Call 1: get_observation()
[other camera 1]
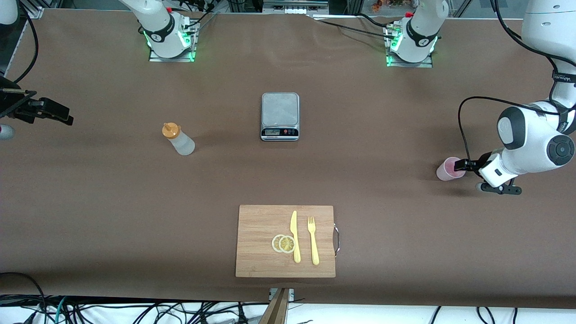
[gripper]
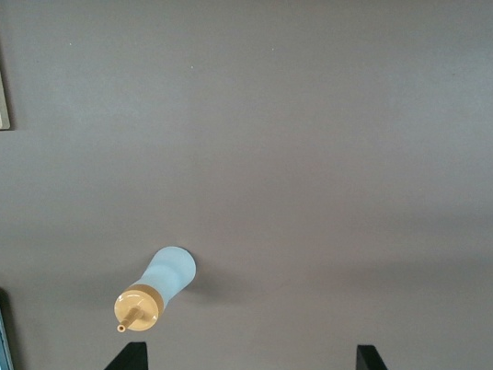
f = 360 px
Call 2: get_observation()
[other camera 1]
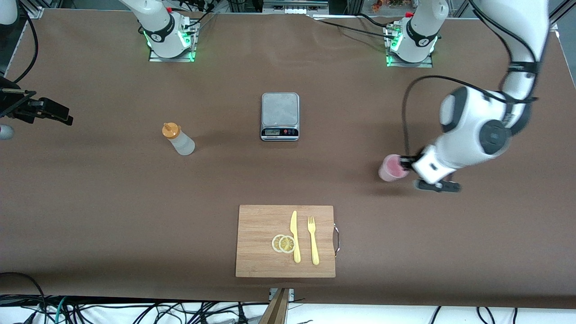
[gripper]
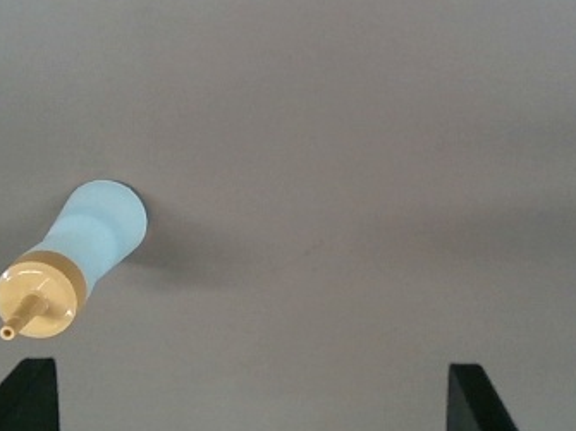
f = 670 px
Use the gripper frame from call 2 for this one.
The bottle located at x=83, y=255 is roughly 46 millimeters across.
